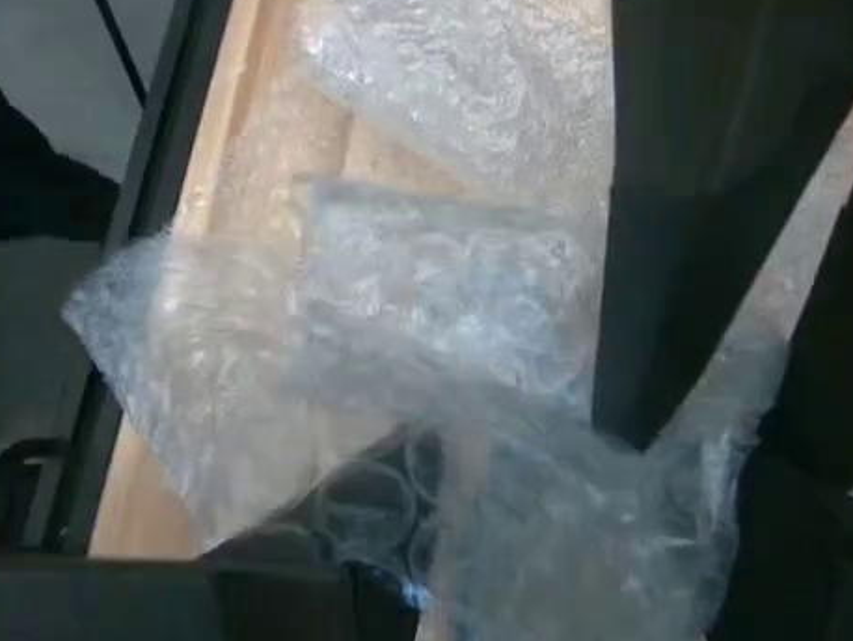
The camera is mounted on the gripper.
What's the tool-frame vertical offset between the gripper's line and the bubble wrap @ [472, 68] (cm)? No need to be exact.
7 up
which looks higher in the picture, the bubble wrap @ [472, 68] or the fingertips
The bubble wrap @ [472, 68].
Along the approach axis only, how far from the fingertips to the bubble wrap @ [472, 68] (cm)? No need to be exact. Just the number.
15
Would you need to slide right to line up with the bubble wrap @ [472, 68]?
No.
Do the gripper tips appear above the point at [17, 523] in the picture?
Yes.
